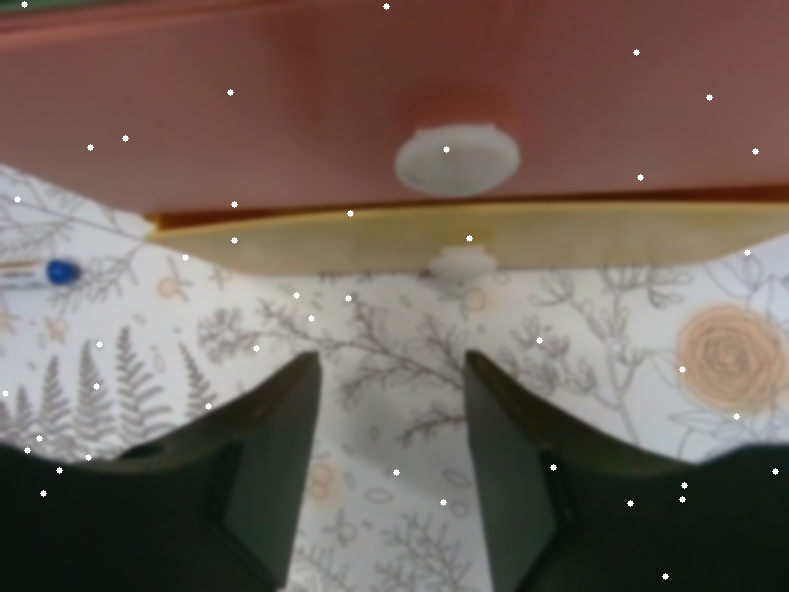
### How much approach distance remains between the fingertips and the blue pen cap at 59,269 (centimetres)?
6.7 cm.

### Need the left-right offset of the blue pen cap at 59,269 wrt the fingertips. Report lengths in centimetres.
14.9 cm to the left.

